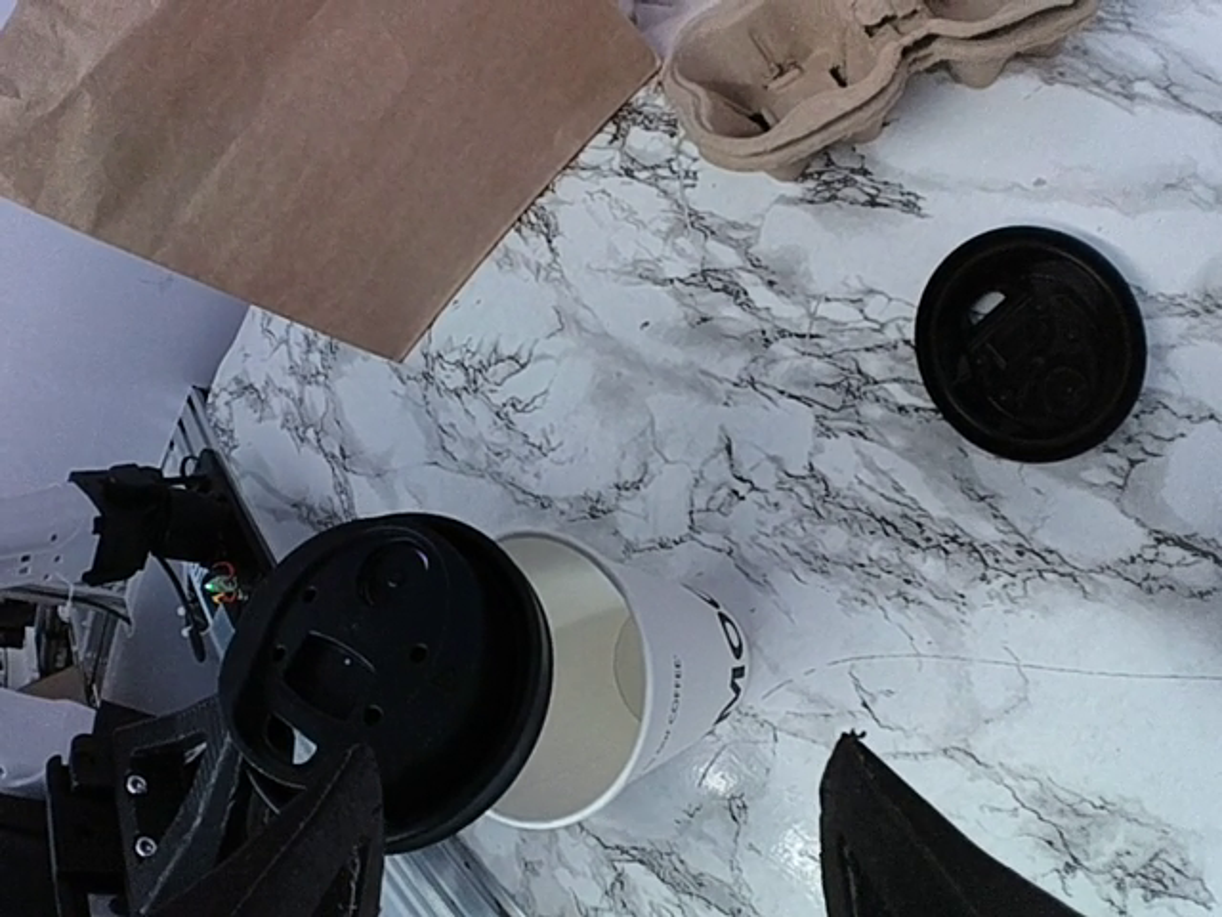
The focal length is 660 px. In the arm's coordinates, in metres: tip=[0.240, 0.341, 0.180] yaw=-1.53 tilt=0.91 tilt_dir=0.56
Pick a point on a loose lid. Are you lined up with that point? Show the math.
Loose lid: pixel (1032, 344)
Where the gripper would land if lowered vertically: (839, 696)
Error right in the picture ~ 0.094 m
Error up in the picture ~ 0.122 m
Picture right, in the arm's axes = (cos(yaw), sin(yaw)) = (cos(-1.53), sin(-1.53)) = (0.041, -0.999)
Picture up, in the arm's axes = (-sin(yaw), cos(yaw)) = (0.999, 0.041)
Move = error right * picture right + error up * picture up = 0.094 * (0.041, -0.999) + 0.122 * (0.999, 0.041) = (0.126, -0.089) m
New position = tip + move = (0.240, 0.341) + (0.126, -0.089) = (0.366, 0.252) m
Distance to move = sqrt(0.126**2 + (-0.089)**2) = 0.154 m
Lined up (within 0.02 m)? 0.154 >= 0.02, so no
